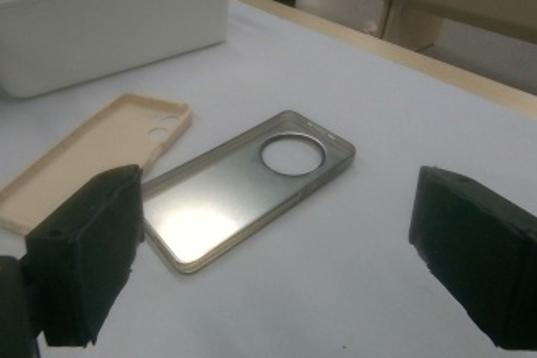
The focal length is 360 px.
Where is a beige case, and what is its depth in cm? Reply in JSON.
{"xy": [125, 137], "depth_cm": 31.2}
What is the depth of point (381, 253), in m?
0.222
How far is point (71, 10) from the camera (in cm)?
33.4
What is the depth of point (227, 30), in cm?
45.3
